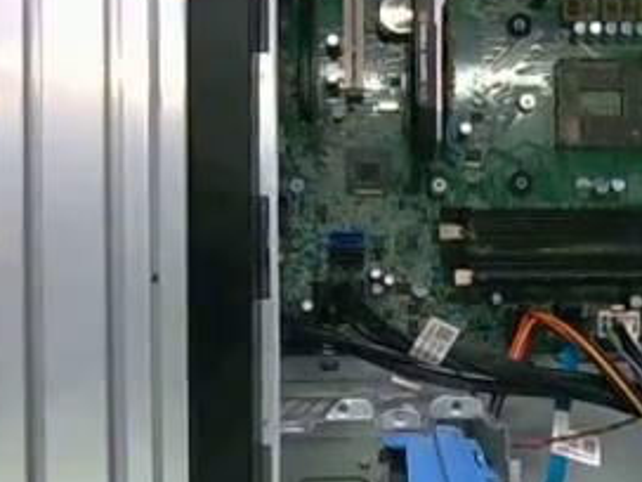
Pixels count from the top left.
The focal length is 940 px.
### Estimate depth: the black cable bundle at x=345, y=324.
40 centimetres.

